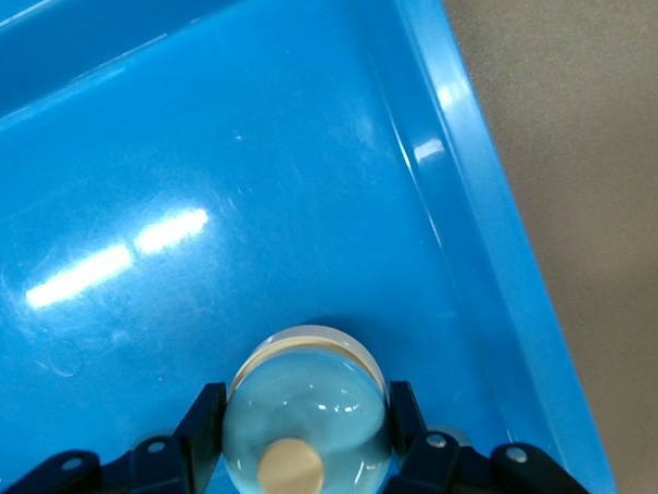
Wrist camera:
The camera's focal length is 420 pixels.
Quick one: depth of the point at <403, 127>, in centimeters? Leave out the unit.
15.7

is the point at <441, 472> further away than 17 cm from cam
no

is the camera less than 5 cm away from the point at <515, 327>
no

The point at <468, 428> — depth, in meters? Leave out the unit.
0.169

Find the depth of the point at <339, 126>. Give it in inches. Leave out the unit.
6.4

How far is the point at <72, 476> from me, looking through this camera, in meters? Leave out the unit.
0.100

